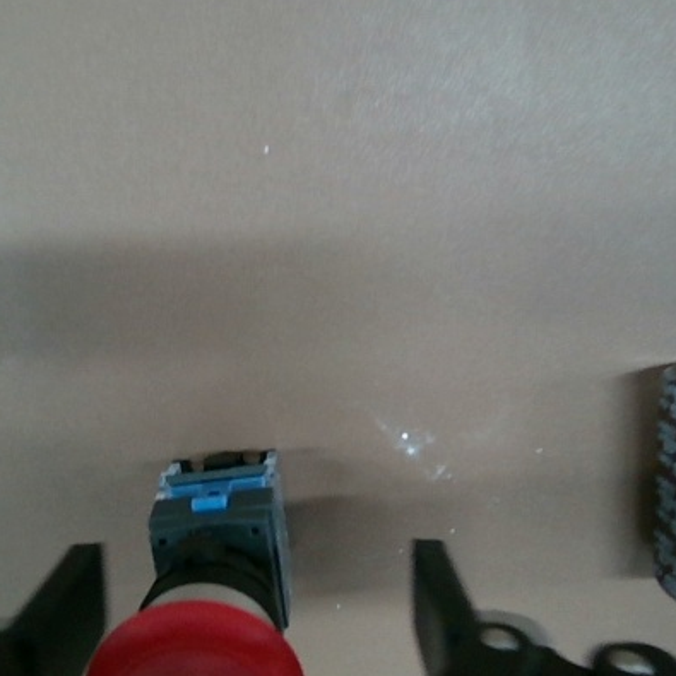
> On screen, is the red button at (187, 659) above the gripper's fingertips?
No.
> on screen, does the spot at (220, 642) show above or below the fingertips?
The spot at (220, 642) appears below the fingertips in the picture.
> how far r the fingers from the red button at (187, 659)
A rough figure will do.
Around 0.06 metres to the red button at (187, 659).
